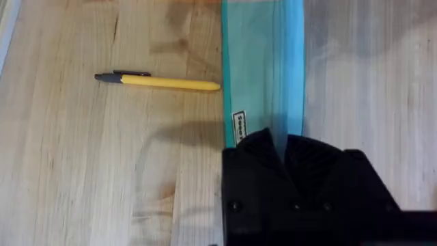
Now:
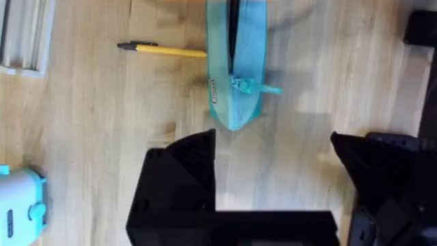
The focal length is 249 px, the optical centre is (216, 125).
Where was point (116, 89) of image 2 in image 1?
[90, 137]
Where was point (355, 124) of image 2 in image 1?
[430, 177]
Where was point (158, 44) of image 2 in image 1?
[151, 74]
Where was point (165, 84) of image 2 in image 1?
[160, 127]
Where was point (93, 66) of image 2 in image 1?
[60, 105]
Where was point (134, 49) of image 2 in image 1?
[119, 81]
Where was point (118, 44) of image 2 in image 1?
[96, 75]
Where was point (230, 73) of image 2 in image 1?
moved
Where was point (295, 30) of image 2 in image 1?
[335, 55]
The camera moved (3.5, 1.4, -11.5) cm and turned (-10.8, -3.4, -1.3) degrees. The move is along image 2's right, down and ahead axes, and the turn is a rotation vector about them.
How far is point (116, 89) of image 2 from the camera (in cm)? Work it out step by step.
In image 1: (90, 137)
Lens distortion: small
Without the rotation = (90, 137) rotated by (10.8, 3.4, 1.3) degrees = (107, 87)
Shift in x = 107 − 116 = -9 px, too small to triangulate
Depth by eye ≈ 41.1 cm
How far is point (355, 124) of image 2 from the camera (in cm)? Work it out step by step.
In image 1: (430, 177)
Lens distortion: small
Without the rotation = (430, 177) rotated by (10.8, 3.4, 1.3) degrees = (451, 136)
Shift in x = 451 − 355 = 96 px
Pixels from centre = 451 − 216 = 235 px
Depth = (focal length × move right − pixels from centre × move ahead) ÷ shift = (249 × 3.5 − 235 × (-11.5)) ÷ 96 = (871.5 − (-2702.5)) ÷ 96 = 3574 ÷ 96 = 37.2 cm
